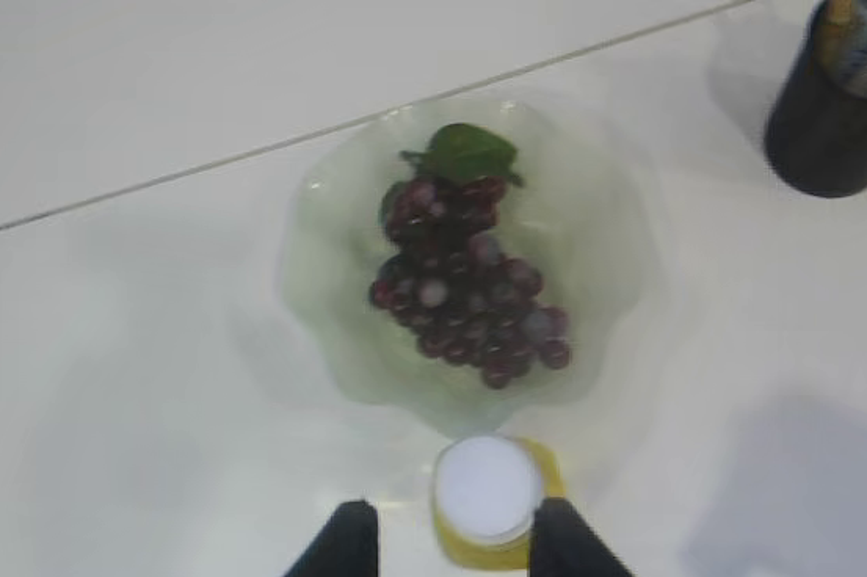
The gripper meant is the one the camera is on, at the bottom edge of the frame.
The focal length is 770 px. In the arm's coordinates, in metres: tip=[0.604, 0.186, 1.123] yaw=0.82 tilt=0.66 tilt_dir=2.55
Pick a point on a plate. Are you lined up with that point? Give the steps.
Plate: pixel (330, 235)
Spot straight below the gripper: (507, 570)
Gap right in the image ≈ -0.115 m
Gap up in the image ≈ 0.210 m
Image right, in the arm's axes = (cos(yaw), sin(yaw)) = (cos(0.82), sin(0.82)) = (0.682, 0.731)
Image up, in the arm's axes = (-sin(yaw), cos(yaw)) = (-0.731, 0.682)
Move = gap right × image right + gap up × image up = -0.115 × (0.682, 0.731) + 0.210 × (-0.731, 0.682) = (-0.232, 0.059) m
Goal = tip + move = (0.604, 0.186) + (-0.232, 0.059) = (0.372, 0.245) m
Length of the move = √((-0.232)² + 0.059²) = 0.239 m
Lined up (within 0.02 m)? 0.239 ≥ 0.02, so no
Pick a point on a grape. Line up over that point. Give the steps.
Grape: pixel (467, 281)
Spot straight below the gripper: (507, 570)
Gap right in the image ≈ -0.021 m
Gap up in the image ≈ 0.159 m
Image right, in the arm's axes = (cos(yaw), sin(yaw)) = (cos(0.82), sin(0.82)) = (0.682, 0.731)
Image up, in the arm's axes = (-sin(yaw), cos(yaw)) = (-0.731, 0.682)
Move = gap right × image right + gap up × image up = -0.021 × (0.682, 0.731) + 0.159 × (-0.731, 0.682) = (-0.131, 0.093) m
Goal = tip + move = (0.604, 0.186) + (-0.131, 0.093) = (0.473, 0.279) m
Length of the move = √((-0.131)² + 0.093²) = 0.161 m
Lined up to begin with (within 0.02 m)? 0.161 ≥ 0.02, so no
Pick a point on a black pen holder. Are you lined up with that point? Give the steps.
Black pen holder: pixel (853, 94)
Spot straight below the gripper: (507, 570)
Gap right in the image ≈ 0.188 m
Gap up in the image ≈ 0.248 m
Image right, in the arm's axes = (cos(yaw), sin(yaw)) = (cos(0.82), sin(0.82)) = (0.682, 0.731)
Image up, in the arm's axes = (-sin(yaw), cos(yaw)) = (-0.731, 0.682)
Move = gap right × image right + gap up × image up = 0.188 × (0.682, 0.731) + 0.248 × (-0.731, 0.682) = (-0.053, 0.307) m
Goal = tip + move = (0.604, 0.186) + (-0.053, 0.307) = (0.551, 0.493) m
Length of the move = √((-0.053)² + 0.307²) = 0.312 m
Lined up (within 0.02 m)? 0.312 ≥ 0.02, so no
